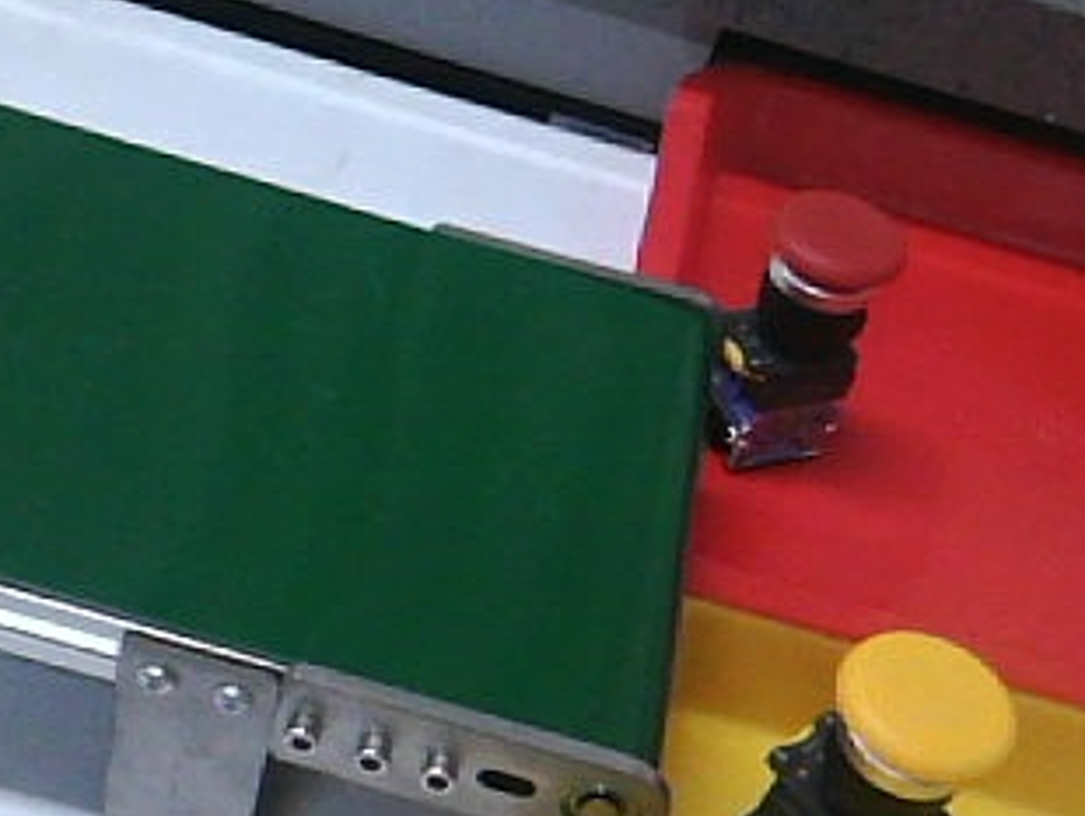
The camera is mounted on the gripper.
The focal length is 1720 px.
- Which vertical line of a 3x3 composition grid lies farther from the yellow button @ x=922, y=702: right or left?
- Left.
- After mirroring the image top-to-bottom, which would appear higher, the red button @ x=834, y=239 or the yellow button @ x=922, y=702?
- The yellow button.
